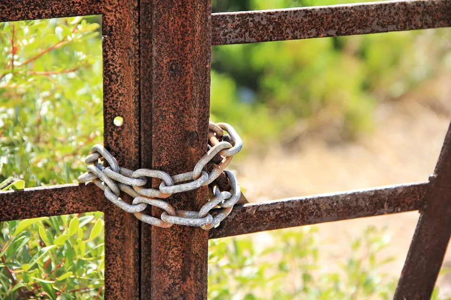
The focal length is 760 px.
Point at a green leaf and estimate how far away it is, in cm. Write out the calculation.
Location: (27, 224)
Endpoints: (12, 234), (46, 216)
Span in the image = √((46 − 12)² + (234 − 216)²) = 38 px
True span ≈ 3.8 cm
Depth = focal length × true span ÷ span in the image = 760 × 3.8 ÷ 38 = 76.0 cm
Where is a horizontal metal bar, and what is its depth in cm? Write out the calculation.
Location: (321, 208)
Endpoints: (210, 231), (424, 193)
Span in the image = √((424 − 210)² + (231 − 193)²) = 217 px
True span ≈ 22.1 cm
Depth = focal length × true span ÷ span in the image = 760 × 22.1 ÷ 217 = 77.4 cm
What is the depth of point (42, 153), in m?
1.049
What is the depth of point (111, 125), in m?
0.704
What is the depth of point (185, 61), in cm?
68.1
